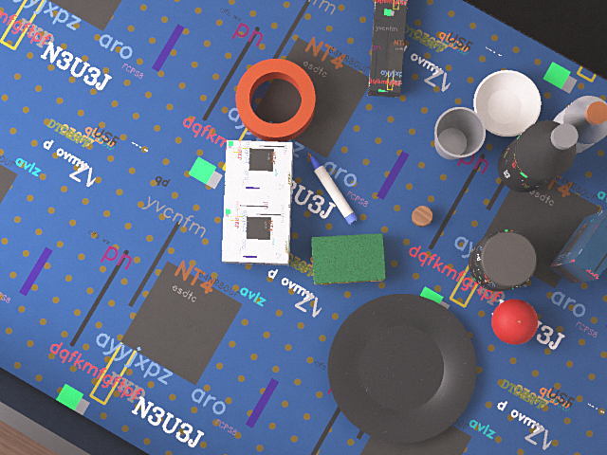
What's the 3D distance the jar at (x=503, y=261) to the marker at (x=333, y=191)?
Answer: approx 27 cm
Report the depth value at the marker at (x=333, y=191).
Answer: Roughly 175 cm from the viewpoint.
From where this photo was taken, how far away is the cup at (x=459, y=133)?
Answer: About 177 cm.
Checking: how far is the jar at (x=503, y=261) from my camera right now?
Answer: I'd estimate 164 cm.
